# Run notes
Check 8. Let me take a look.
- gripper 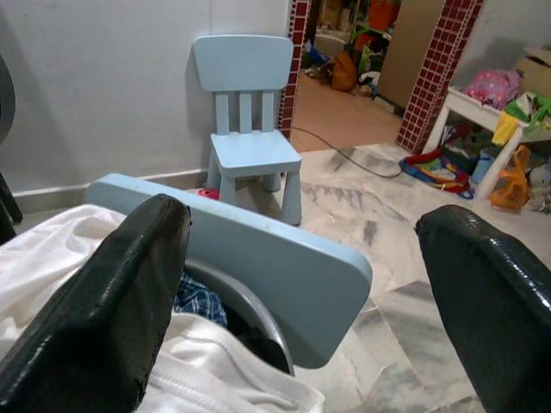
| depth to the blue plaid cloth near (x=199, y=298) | 341 mm. |
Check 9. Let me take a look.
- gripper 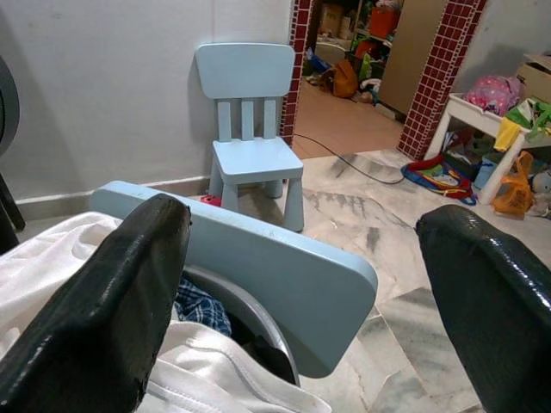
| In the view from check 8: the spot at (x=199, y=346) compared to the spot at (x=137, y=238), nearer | The spot at (x=137, y=238). |
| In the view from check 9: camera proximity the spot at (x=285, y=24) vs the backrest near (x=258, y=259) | The backrest near (x=258, y=259). |
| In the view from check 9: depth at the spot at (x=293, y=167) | 1220 mm. |
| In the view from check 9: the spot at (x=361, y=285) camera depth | 354 mm. |
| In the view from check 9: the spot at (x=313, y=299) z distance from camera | 378 mm. |
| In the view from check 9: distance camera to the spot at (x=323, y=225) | 1414 mm. |
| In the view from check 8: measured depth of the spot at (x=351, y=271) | 355 mm. |
